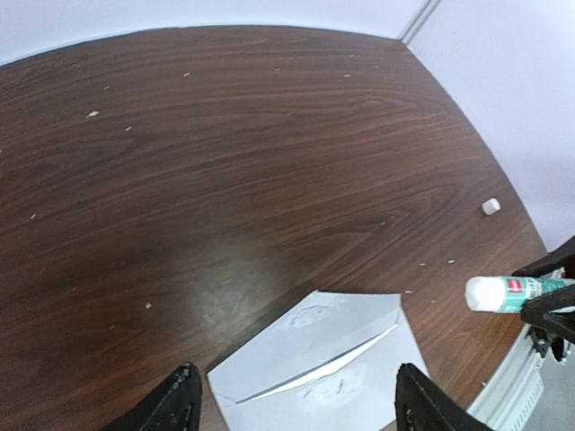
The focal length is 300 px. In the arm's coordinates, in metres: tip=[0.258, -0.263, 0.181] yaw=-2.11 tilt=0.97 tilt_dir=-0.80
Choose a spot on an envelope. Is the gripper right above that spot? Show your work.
Envelope: pixel (318, 372)
Spot straight below the gripper: (228, 374)
Gap right in the picture ≈ 0.085 m
Gap up in the picture ≈ 0.004 m
Picture right, in the arm's axes = (cos(yaw), sin(yaw)) = (cos(-2.11), sin(-2.11)) = (-0.513, -0.858)
Picture up, in the arm's axes = (-sin(yaw), cos(yaw)) = (0.858, -0.513)
Move = gap right · picture right + gap up · picture up = 0.085 · (-0.513, -0.858) + 0.004 · (0.858, -0.513) = (-0.040, -0.075) m
New position = tip + move = (0.258, -0.263) + (-0.040, -0.075) = (0.218, -0.338) m
Distance to move = √((-0.040)² + (-0.075)²) = 0.085 m
Lined up (within 0.02 m)? 0.085 ≥ 0.02, so no
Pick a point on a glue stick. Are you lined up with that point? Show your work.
Glue stick: pixel (488, 294)
Spot straight below the gripper: (228, 374)
Gap right in the picture ≈ 0.120 m
Gap up in the picture ≈ 0.038 m
Picture right, in the arm's axes = (cos(yaw), sin(yaw)) = (cos(-2.11), sin(-2.11)) = (-0.513, -0.858)
Picture up, in the arm's axes = (-sin(yaw), cos(yaw)) = (0.858, -0.513)
Move = gap right · picture right + gap up · picture up = 0.120 · (-0.513, -0.858) + 0.038 · (0.858, -0.513) = (-0.029, -0.122) m
New position = tip + move = (0.258, -0.263) + (-0.029, -0.122) = (0.229, -0.385) m
Distance to move = √((-0.029)² + (-0.122)²) = 0.125 m
Lined up (within 0.02 m)? 0.125 ≥ 0.02, so no
